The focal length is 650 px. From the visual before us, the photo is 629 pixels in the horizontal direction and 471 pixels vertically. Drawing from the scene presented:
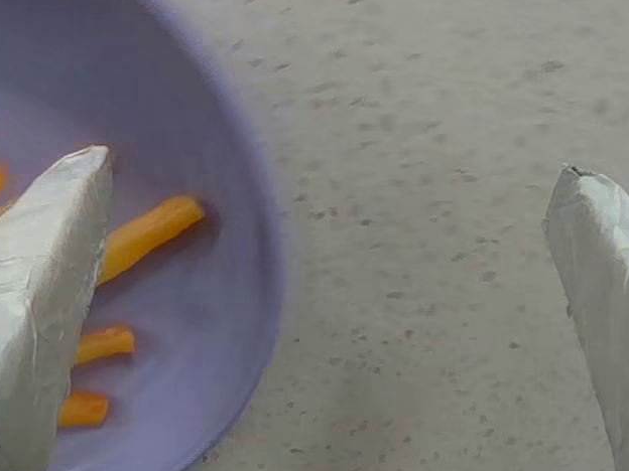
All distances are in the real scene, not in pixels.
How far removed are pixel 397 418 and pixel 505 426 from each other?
0.04 meters

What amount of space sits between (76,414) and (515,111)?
15.2 centimetres

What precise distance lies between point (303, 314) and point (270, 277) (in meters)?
0.02

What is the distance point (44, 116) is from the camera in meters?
0.15

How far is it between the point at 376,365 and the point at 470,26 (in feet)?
0.36

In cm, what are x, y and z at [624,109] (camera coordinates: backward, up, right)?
(-17.4, 3.3, 8.1)

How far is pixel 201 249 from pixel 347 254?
0.137 feet

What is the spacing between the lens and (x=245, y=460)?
9.10 inches

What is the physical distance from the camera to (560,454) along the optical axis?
254mm

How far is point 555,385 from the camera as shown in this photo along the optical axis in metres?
0.23

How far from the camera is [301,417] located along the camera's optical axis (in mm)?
223

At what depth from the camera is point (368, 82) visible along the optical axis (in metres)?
0.16

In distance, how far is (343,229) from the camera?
18.3 centimetres

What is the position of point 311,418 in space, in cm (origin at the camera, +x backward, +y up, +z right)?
(-22.4, -6.2, -0.1)

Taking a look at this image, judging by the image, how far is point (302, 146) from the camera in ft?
0.55

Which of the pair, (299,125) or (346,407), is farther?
(346,407)

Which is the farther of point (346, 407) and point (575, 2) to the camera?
point (346, 407)

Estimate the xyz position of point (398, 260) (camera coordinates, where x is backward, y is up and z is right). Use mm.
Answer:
(-191, -7, 24)

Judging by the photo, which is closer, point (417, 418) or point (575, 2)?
point (575, 2)

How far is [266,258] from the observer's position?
0.585ft

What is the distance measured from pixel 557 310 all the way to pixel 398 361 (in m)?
0.05
